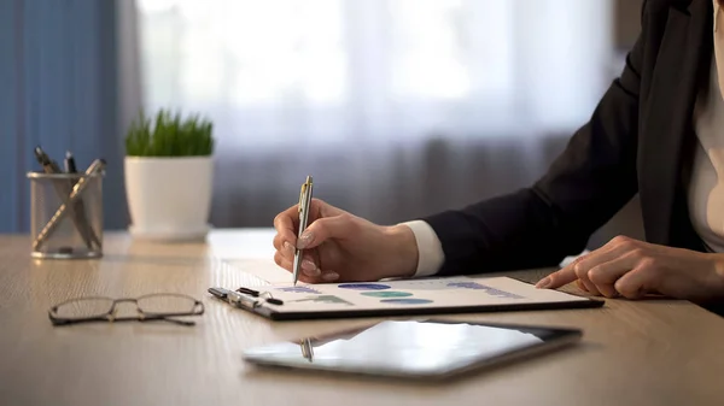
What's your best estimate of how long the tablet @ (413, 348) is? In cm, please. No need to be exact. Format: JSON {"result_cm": 23}
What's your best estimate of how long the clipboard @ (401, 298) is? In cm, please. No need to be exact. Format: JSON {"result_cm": 33}
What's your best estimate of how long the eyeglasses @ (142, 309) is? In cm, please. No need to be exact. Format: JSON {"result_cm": 13}
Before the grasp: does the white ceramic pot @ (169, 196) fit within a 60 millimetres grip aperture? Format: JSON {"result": false}
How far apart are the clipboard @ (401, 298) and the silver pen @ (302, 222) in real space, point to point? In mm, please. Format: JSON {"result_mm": 211}
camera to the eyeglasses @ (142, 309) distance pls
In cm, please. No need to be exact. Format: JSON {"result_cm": 139}
